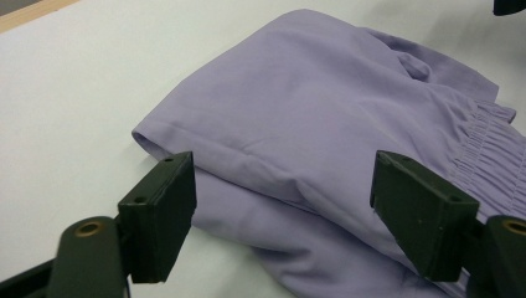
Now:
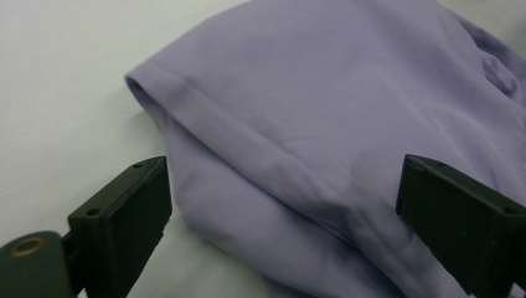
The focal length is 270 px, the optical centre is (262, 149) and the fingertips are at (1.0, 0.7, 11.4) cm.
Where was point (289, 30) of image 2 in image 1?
[242, 73]
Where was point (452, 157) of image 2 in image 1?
[379, 132]
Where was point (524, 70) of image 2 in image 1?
[434, 57]
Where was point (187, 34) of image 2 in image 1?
[169, 94]
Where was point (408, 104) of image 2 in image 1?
[341, 103]
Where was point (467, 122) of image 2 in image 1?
[389, 105]
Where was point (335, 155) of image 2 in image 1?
[284, 148]
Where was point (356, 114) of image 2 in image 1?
[300, 119]
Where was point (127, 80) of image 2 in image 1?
[133, 135]
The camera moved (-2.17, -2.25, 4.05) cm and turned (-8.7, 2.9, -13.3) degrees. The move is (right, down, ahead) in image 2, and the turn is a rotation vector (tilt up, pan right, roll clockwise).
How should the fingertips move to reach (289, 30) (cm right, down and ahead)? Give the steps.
Match in image 1: (242, 73)
Lens distortion: small
Corrected for the turn = (242, 73) rotated by (8.7, -2.9, 13.3) degrees = (251, 22)
Parallax in x = 251 - 289 = -38 px
Pixels from centre = 251 - 262 = -11 px
Depth = (focal length * move right - pixels from centre * move ahead) / parallax = (270 * (-2.17) - (-11) * 4.05) / (-38) = (-585.9 - (-44.55)) / (-38) = -541.35 / (-38) = 14.2 cm
Right of the camera = (x - centre x) * depth / focal length = (289 - 262) * 14.2 / 270 = 1.4 cm
Down from the camera = (y - centre y) * depth / focal length = (30 - 149) * 14.2 / 270 = -6.3 cm
From the fingertips = (right, down, depth) - fingertips = (1.4, -6.3, 14.2) - (1.0, 0.7, 11.4) = (0.4, -7.0, 2.8) cm
Is that point where the fingertips would close? no
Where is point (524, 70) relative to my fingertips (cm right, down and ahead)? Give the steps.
Match in image 1: (434, 57)
Lens distortion: small
Corrected for the turn = (434, 57) rotated by (8.7, -2.9, 13.3) degrees = (445, 55)
Parallax in x = 445 - 524 = -79 px
Pixels from centre = 445 - 262 = 183 px
Depth = (focal length * move right - pixels from centre * move ahead) / parallax = (270 * (-2.17) - 183 * 4.05) / (-79) = (-585.9 - 741.15) / (-79) = -1327.05 / (-79) = 16.8 cm
Right of the camera = (x - centre x) * depth / focal length = (524 - 262) * 16.8 / 270 = 16.3 cm
Down from the camera = (y - centre y) * depth / focal length = (70 - 149) * 16.8 / 270 = -4.9 cm
From the fingertips = (right, down, depth) - fingertips = (16.3, -4.9, 16.8) - (1.0, 0.7, 11.4) = (15.3, -5.6, 5.4) cm
Is that point where the fingertips would close? no
